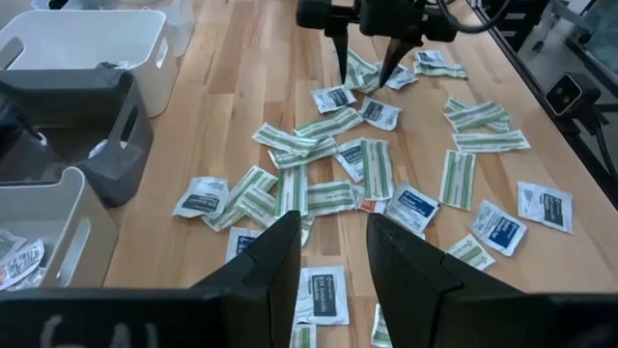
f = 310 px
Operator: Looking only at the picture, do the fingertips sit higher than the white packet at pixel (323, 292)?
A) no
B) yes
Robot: B)
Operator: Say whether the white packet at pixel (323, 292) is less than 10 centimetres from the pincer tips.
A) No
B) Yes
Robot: A)
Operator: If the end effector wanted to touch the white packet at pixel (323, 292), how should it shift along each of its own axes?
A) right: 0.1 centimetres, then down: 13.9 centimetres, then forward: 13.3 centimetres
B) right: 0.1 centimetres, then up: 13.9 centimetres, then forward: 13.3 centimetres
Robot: A)
